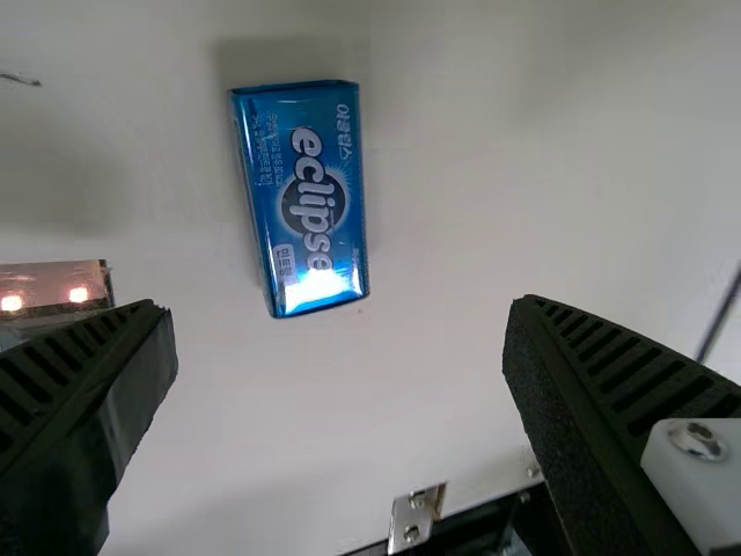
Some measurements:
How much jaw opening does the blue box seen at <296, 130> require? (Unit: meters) Just about 0.034m.
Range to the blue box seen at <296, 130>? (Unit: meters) It's 0.122m away.
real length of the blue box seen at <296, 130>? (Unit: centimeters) Roughly 7.0cm at its longest.
